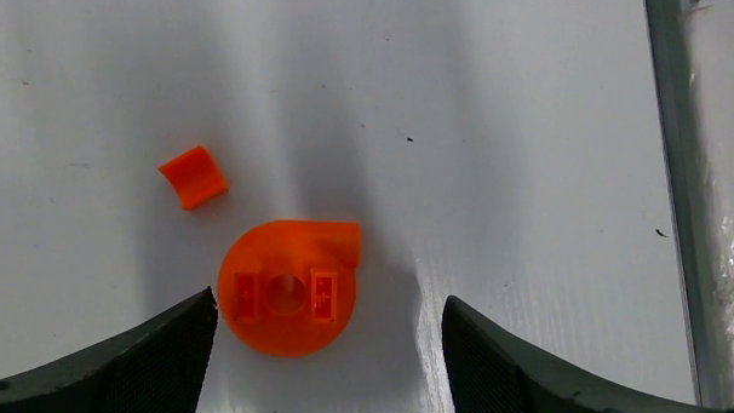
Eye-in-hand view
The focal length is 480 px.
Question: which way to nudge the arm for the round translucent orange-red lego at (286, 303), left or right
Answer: Left.

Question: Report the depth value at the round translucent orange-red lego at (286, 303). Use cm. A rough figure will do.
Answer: 16 cm.

